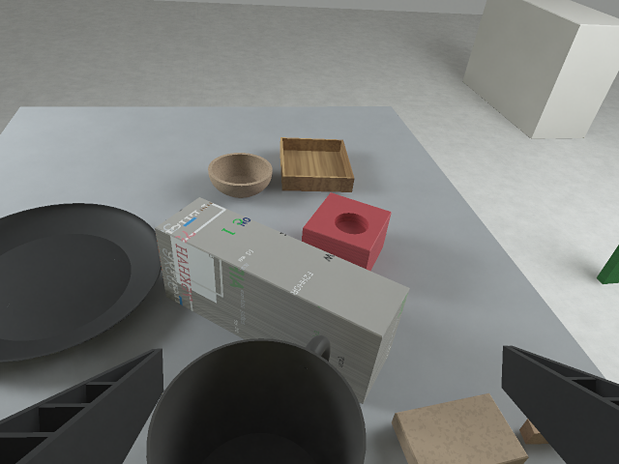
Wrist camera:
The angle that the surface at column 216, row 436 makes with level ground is 83°.
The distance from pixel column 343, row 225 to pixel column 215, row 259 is 14.3 cm.
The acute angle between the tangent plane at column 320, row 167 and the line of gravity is 90°.
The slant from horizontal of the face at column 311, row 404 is 86°.
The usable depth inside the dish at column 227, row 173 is 2.2 cm.
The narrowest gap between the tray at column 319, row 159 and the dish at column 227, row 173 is 1.2 cm.
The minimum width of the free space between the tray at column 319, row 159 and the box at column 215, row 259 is 14.3 cm.
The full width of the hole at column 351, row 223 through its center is 3.1 cm.
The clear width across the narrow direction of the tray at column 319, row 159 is 7.6 cm.
